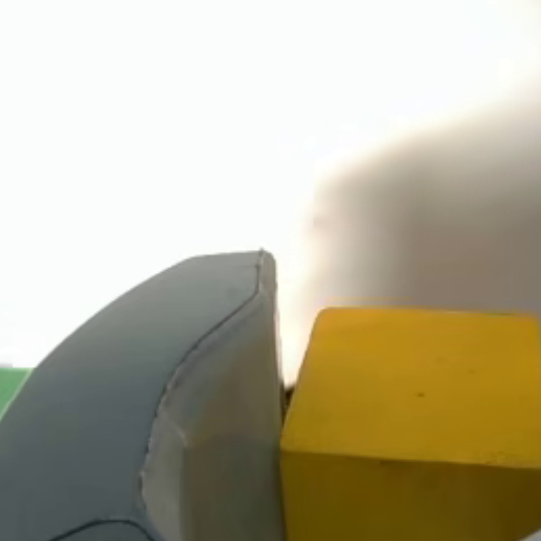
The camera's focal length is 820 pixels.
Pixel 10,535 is 132 mm above the table.
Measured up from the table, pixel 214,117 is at 0 mm.
